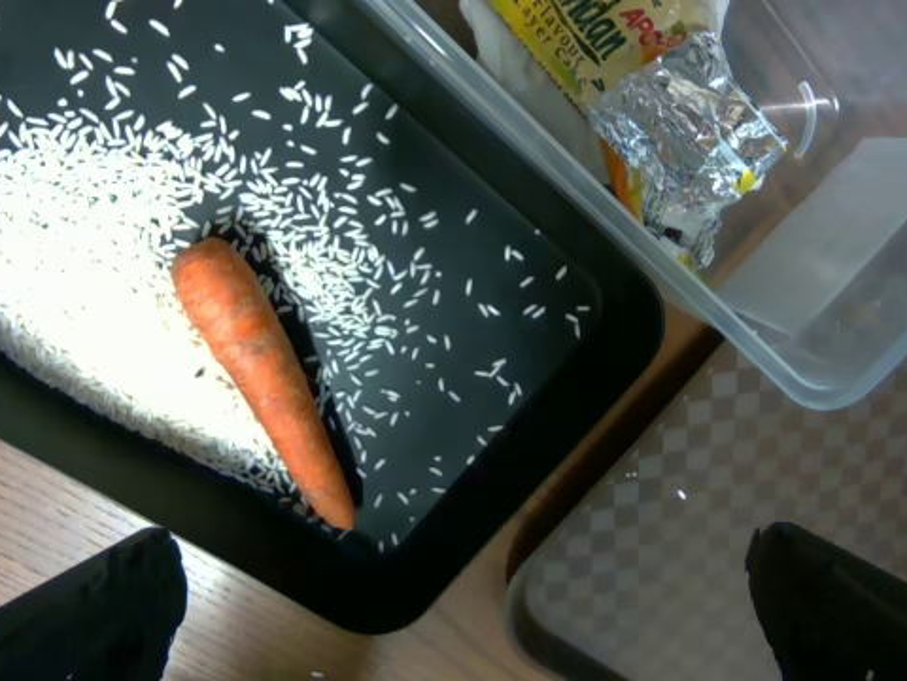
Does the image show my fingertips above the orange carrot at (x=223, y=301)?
No.
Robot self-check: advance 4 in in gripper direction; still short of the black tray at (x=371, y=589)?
yes
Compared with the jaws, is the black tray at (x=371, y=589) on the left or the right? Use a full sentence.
To grasp the black tray at (x=371, y=589), the jaws have to slide left.
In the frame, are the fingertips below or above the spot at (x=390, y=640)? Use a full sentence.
In the frame, the fingertips are above the spot at (x=390, y=640).
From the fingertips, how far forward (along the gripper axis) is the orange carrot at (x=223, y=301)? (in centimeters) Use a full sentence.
Along the tool axis, the orange carrot at (x=223, y=301) sits beyond the tool tip by 13.2 cm.
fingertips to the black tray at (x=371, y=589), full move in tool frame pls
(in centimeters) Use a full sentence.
The TCP reaches the black tray at (x=371, y=589) after a tool-frame translation of 4.1 cm left, 15.5 cm down and 13.3 cm forward.
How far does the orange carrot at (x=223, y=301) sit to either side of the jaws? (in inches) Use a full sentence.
The sideways correction needed to align the end effector with the orange carrot at (x=223, y=301) is 3.3 in left.
